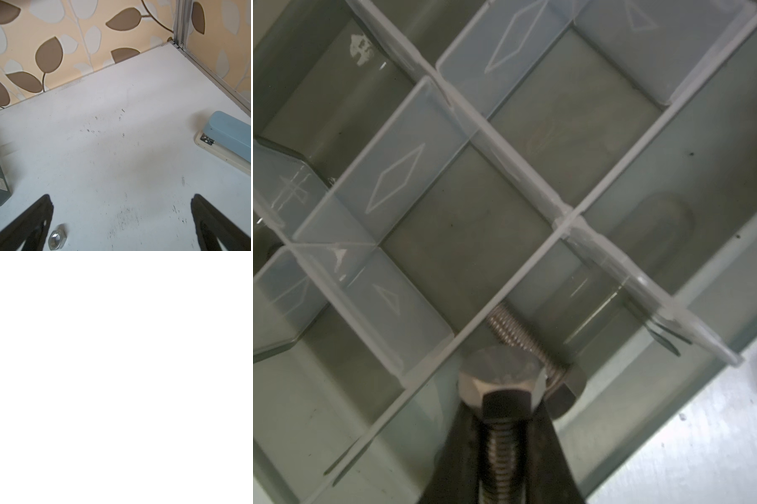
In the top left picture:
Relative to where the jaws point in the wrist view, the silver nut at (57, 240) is 17.9 cm down.
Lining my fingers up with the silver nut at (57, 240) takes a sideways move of 10.5 cm left.
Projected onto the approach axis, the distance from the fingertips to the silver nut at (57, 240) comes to 6.5 cm.
